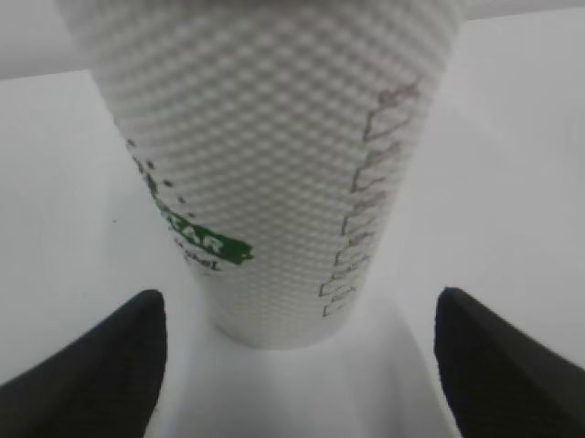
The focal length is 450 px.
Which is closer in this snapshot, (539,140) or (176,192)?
(176,192)

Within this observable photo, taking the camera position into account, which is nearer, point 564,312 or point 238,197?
point 238,197

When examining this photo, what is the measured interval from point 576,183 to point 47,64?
306 millimetres

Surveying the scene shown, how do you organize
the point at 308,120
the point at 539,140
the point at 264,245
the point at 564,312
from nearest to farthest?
the point at 308,120, the point at 264,245, the point at 564,312, the point at 539,140

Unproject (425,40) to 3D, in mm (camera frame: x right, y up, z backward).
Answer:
(20, 25, -68)

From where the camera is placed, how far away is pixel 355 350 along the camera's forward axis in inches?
5.54

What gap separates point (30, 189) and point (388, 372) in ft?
0.54

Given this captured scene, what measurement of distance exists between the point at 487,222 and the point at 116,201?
0.15 meters

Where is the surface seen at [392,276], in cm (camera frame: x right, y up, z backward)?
(3.6, -2.6, -16.1)

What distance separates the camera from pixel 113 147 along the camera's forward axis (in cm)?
21.9

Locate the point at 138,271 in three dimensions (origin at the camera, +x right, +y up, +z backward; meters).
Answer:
(-0.056, -0.024, -0.164)

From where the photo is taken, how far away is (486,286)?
157 millimetres

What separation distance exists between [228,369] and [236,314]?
0.069 ft

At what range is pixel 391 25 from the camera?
61 millimetres

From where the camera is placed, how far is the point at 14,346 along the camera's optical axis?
143 millimetres

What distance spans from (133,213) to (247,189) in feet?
0.39

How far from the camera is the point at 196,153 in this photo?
0.08 meters

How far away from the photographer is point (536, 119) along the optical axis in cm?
23.0

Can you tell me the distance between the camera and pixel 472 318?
0.10 metres

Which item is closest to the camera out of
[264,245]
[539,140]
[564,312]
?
[264,245]

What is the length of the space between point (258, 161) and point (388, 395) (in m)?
0.09

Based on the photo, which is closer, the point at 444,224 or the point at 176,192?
the point at 176,192

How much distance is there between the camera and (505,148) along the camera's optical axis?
8.37 inches
